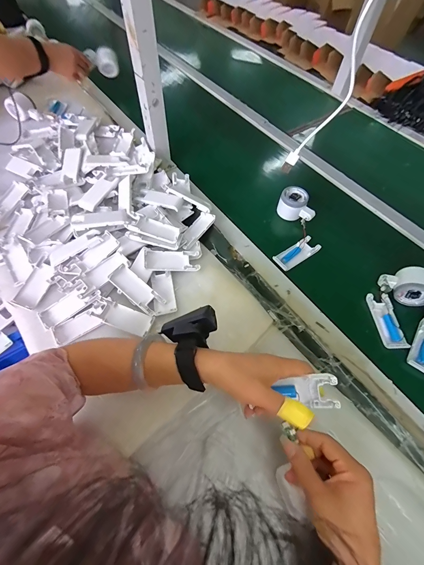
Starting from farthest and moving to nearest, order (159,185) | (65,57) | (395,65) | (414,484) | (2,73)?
(395,65) > (2,73) > (65,57) > (159,185) > (414,484)

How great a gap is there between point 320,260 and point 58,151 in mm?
669

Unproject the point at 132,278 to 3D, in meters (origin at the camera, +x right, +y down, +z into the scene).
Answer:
(-0.141, -0.008, 0.470)

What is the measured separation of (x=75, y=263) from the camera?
1.595 feet

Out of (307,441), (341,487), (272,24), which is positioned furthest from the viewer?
(272,24)

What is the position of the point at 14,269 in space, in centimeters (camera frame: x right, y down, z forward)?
(-36.7, -2.4, 49.1)

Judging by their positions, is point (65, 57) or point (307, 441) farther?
point (65, 57)

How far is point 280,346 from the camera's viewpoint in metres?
0.447

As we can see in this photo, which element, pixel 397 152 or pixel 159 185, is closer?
pixel 159 185

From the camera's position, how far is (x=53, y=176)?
24.48 inches

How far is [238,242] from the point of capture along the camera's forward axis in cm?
56.2

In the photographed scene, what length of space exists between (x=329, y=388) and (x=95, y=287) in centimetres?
42.0

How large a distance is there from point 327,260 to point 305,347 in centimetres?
22.4

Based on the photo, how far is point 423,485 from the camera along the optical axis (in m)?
0.358

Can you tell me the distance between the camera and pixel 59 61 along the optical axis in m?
0.695

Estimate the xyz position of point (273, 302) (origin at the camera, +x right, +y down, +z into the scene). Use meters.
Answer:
(0.114, 0.037, 0.491)

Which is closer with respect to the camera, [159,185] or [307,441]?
[307,441]

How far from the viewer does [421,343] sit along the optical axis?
1.483 ft

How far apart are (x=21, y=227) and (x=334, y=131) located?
850 millimetres

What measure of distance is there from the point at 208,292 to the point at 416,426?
37.5 cm

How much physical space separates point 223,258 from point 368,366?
0.318 meters

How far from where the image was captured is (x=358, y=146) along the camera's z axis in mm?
756

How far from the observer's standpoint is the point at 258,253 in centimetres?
54.9
